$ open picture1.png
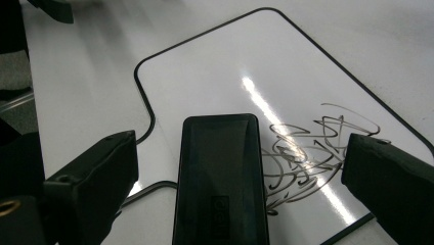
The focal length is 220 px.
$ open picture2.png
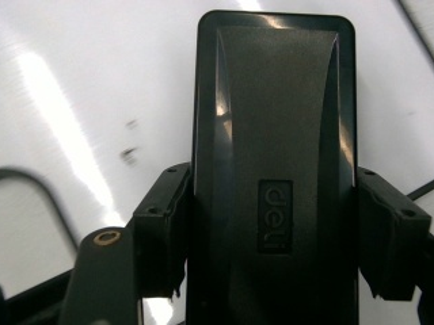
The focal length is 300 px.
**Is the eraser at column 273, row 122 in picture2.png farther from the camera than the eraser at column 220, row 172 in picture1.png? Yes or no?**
No.

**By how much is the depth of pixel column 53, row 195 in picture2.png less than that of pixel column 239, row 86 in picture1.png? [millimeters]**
75mm.

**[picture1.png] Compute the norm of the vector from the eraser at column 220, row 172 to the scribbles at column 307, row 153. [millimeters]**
68mm.

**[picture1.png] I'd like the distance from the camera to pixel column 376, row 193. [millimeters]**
74mm.

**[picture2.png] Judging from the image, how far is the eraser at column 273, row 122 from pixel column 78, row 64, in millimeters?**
88mm.

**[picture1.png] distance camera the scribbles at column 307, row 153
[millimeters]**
155mm.

